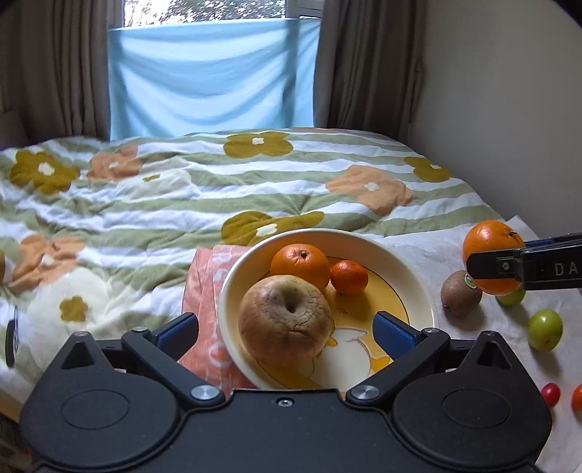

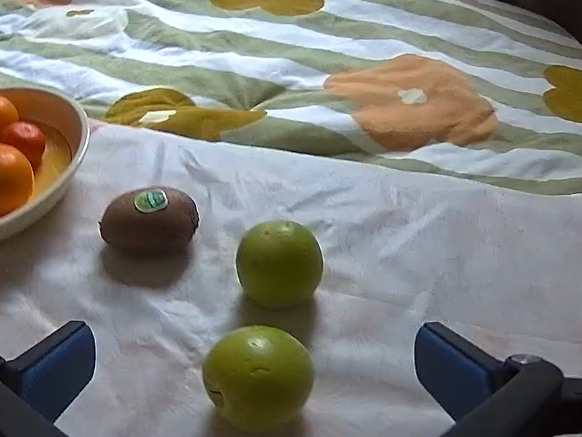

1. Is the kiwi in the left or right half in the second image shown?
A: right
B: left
B
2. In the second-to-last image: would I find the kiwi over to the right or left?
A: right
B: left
A
